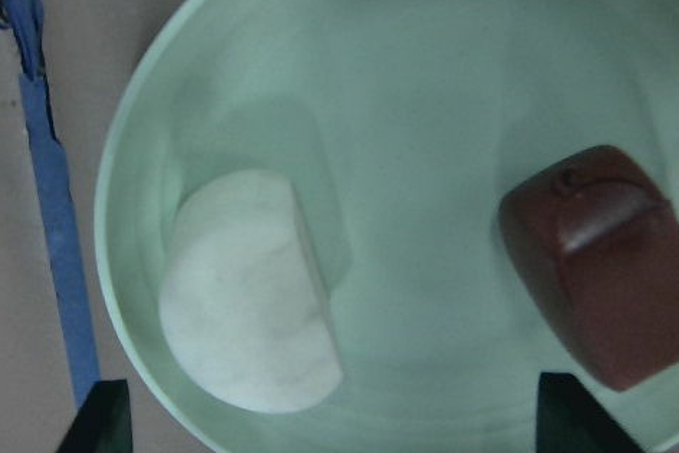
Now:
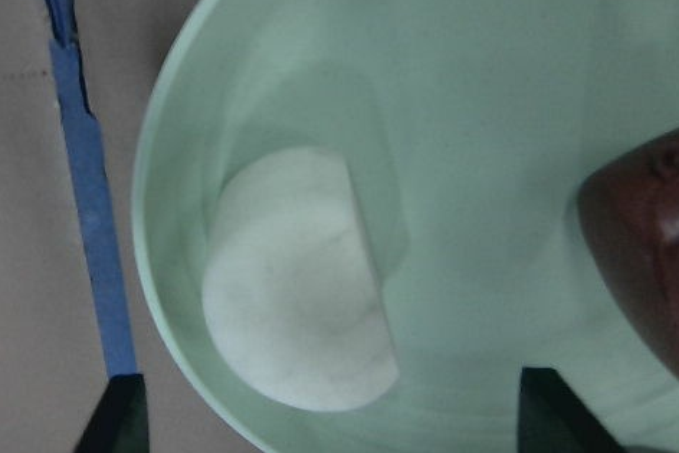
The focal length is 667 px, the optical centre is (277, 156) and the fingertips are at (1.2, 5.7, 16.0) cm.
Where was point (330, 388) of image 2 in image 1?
[277, 390]
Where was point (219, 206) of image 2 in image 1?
[175, 224]
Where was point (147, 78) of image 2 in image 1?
[109, 108]
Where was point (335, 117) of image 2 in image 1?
[281, 142]
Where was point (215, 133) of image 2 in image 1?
[171, 158]
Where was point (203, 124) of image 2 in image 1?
[160, 150]
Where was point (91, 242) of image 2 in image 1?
[57, 259]
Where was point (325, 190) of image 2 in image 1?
[271, 208]
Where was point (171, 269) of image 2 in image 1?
[132, 283]
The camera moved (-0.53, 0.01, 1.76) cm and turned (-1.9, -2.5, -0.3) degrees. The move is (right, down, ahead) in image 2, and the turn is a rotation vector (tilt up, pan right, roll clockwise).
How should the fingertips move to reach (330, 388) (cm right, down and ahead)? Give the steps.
Match in image 1: (277, 390)
Lens distortion: small
Without the rotation = (277, 390) rotated by (1.9, 2.5, 0.3) degrees = (305, 366)
Shift in x = 305 - 330 = -25 px
Pixels from centre = 305 - 277 = 28 px
Depth = (focal length * move right - pixels from centre * move ahead) / shift = (667 * (-0.53) - 28 * 1.76) / (-25) = (-353.51 - 49.28) / (-25) = -402.79 / (-25) = 16.1 cm
Right of the camera = (x - centre x) * depth / focal length = (330 - 277) * 16.1 / 667 = 1.3 cm
Down from the camera = (y - centre y) * depth / focal length = (388 - 156) * 16.1 / 667 = 5.6 cm
From the fingertips = (right, down, depth) - fingertips = (1.3, 5.6, 16.1) - (1.2, 5.7, 16.0) = (0.1, -0.1, 0.1) cm
If I closed now, would that point be between the fingertips? yes
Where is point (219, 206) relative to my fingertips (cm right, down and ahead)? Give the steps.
Match in image 1: (175, 224)
Lens distortion: small
Without the rotation = (175, 224) rotated by (1.9, 2.5, 0.3) degrees = (205, 201)
Shift in x = 205 - 219 = -14 px
Pixels from centre = 205 - 277 = -72 px
Depth = (focal length * move right - pixels from centre * move ahead) / shift = (667 * (-0.53) - (-72) * 1.76) / (-14) = (-353.51 - (-126.72)) / (-14) = -226.79 / (-14) = 16.2 cm
Right of the camera = (x - centre x) * depth / focal length = (219 - 277) * 16.2 / 667 = -1.4 cm
Down from the camera = (y - centre y) * depth / focal length = (206 - 156) * 16.2 / 667 = 1.2 cm
From the fingertips = (right, down, depth) - fingertips = (-1.4, 1.2, 16.2) - (1.2, 5.7, 16.0) = (-2.6, -4.5, 0.2) cm
If I closed now, would that point be between the fingertips? no
